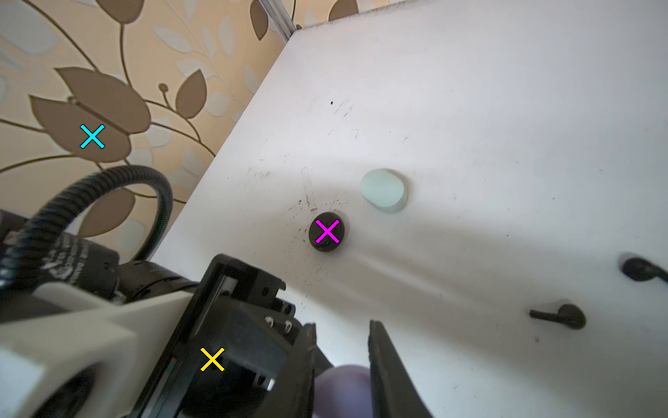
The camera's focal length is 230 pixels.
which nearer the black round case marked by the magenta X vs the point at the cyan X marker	The black round case marked by the magenta X
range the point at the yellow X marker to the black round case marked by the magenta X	0.18 metres
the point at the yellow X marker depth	0.12 metres
